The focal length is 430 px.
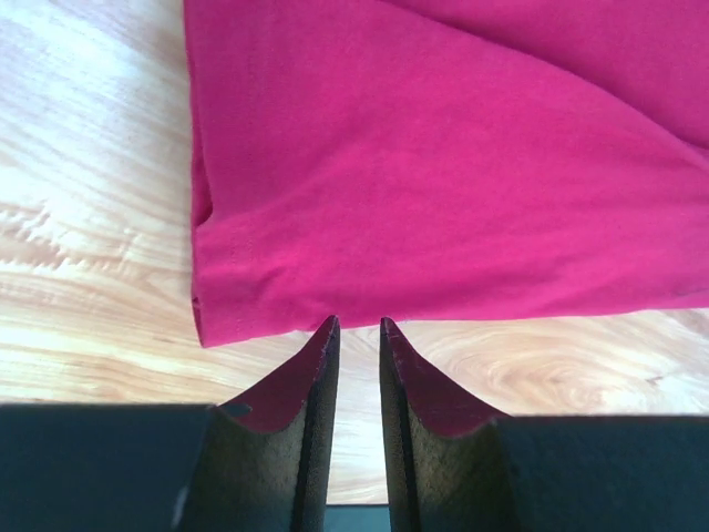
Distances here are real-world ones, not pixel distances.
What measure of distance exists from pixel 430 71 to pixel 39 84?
12.3 cm

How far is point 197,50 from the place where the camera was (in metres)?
0.130

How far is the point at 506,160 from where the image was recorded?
0.621ft

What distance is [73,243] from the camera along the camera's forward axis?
15.4cm

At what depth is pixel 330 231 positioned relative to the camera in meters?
0.182

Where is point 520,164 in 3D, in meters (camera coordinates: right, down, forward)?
(0.071, -0.047, 0.193)

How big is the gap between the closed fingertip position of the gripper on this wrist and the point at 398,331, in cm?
2.2

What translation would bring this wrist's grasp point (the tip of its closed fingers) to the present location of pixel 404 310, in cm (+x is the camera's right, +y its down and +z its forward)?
(2.3, 0.1, 7.4)

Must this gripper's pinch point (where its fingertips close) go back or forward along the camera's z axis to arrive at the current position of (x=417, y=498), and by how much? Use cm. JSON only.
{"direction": "back", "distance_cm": 8.9}

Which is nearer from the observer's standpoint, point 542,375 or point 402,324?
point 402,324

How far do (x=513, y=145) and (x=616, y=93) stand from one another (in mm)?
51

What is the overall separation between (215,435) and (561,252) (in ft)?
0.785

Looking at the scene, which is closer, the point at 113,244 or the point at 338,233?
the point at 113,244

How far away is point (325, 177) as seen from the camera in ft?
0.548

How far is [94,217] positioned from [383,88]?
112 mm

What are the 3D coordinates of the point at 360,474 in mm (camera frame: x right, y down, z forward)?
(-1, 155, 325)

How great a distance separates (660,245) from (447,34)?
0.685ft

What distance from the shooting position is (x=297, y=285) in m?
0.192

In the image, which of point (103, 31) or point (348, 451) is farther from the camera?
point (348, 451)

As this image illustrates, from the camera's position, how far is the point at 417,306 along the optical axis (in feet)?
0.738

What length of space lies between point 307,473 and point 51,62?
0.442 feet

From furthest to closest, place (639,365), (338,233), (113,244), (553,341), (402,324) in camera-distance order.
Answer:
(639,365) → (553,341) → (402,324) → (338,233) → (113,244)

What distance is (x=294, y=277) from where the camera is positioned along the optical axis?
0.189 meters

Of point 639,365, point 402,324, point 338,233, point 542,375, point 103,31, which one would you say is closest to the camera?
point 103,31

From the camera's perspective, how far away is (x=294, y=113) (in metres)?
0.149

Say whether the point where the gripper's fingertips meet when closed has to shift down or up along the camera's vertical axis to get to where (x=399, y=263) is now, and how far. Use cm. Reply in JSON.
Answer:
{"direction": "up", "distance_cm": 2.3}

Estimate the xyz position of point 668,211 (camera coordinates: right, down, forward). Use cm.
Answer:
(17.8, -3.4, 24.8)
